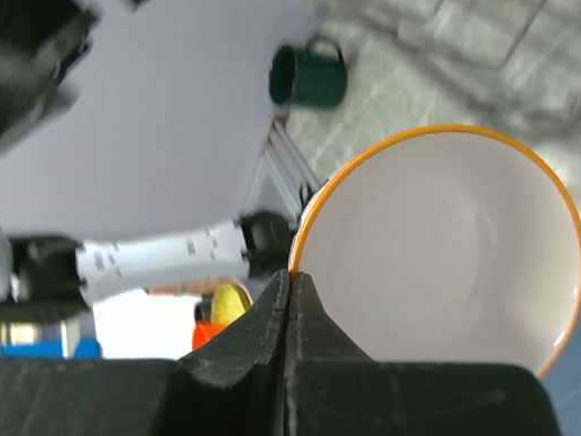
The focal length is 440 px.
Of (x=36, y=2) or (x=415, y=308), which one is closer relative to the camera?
(x=415, y=308)

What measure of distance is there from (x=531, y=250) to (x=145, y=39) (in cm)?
63.0

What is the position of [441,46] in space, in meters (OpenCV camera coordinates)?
(0.164, -0.186, 0.474)

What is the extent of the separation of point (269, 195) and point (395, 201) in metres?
0.693

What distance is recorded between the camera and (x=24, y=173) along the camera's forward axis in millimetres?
721

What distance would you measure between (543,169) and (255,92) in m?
0.666

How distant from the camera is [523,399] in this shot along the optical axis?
0.103 feet

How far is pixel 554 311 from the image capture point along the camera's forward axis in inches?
6.29

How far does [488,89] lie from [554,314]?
32.0 centimetres

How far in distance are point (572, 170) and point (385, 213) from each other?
275 mm

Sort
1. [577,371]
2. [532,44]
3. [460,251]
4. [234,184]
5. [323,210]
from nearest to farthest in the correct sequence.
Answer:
[323,210], [460,251], [577,371], [532,44], [234,184]

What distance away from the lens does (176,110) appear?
739 millimetres

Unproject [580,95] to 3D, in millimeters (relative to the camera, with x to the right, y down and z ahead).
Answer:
(233, -99, 345)

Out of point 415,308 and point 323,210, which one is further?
point 415,308

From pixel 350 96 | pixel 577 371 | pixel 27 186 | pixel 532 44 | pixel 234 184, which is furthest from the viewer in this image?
pixel 234 184

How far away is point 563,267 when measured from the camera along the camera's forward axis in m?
0.157

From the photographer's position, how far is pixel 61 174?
2.442ft

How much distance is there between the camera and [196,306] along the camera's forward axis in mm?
1048

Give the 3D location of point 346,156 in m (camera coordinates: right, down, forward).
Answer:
(0.080, -0.088, 0.634)

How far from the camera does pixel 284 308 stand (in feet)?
0.351

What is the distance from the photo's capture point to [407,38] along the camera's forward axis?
521 mm

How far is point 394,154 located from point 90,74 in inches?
24.63

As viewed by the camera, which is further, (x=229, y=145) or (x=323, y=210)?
(x=229, y=145)
